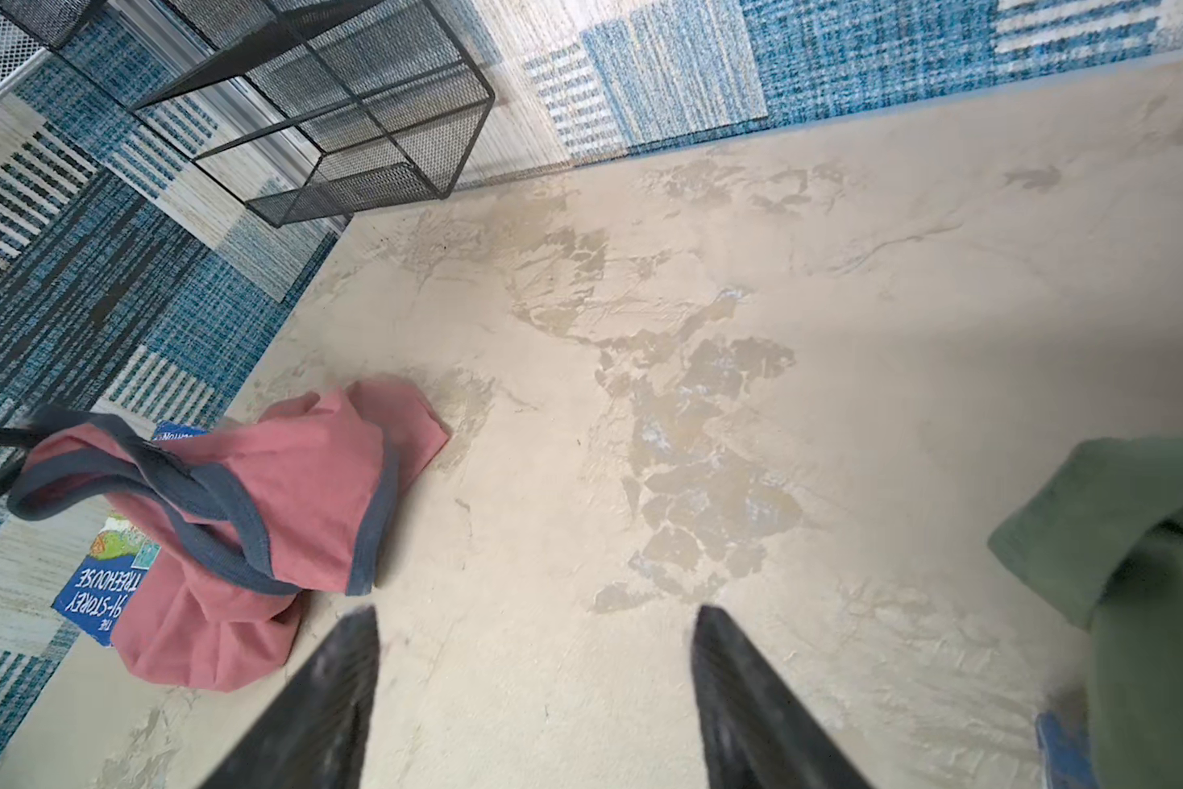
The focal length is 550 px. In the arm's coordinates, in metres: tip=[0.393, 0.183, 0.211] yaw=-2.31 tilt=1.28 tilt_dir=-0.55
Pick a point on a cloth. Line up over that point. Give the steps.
Cloth: pixel (265, 503)
Going straight down, the gripper lands at: (785, 778)
Gap right in the picture ≈ -0.267 m
Gap up in the picture ≈ 0.145 m
Picture right, in the arm's axes = (cos(yaw), sin(yaw)) = (cos(-2.31), sin(-2.31)) = (-0.674, -0.739)
Picture up, in the arm's axes = (-sin(yaw), cos(yaw)) = (0.739, -0.674)
Move = gap right × picture right + gap up × picture up = -0.267 × (-0.674, -0.739) + 0.145 × (0.739, -0.674) = (0.287, 0.100) m
New position = tip + move = (0.393, 0.183) + (0.287, 0.100) = (0.680, 0.283) m
Distance to move = √(0.287² + 0.100²) = 0.304 m
Lined up before the move (within 0.02 m)? 0.304 ≥ 0.02, so no
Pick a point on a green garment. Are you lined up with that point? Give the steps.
Green garment: pixel (1163, 539)
Going straight down, the gripper lands at: (785, 778)
Gap right in the picture ≈ 0.114 m
Gap up in the picture ≈ 0.023 m
Picture right, in the arm's axes = (cos(yaw), sin(yaw)) = (cos(-2.31), sin(-2.31)) = (-0.674, -0.739)
Picture up, in the arm's axes = (-sin(yaw), cos(yaw)) = (0.739, -0.674)
Move = gap right × picture right + gap up × picture up = 0.114 × (-0.674, -0.739) + 0.023 × (0.739, -0.674) = (-0.060, -0.100) m
New position = tip + move = (0.393, 0.183) + (-0.060, -0.100) = (0.333, 0.083) m
Distance to move = √((-0.060)² + (-0.100)²) = 0.117 m
Lined up (within 0.02 m)? 0.117 ≥ 0.02, so no
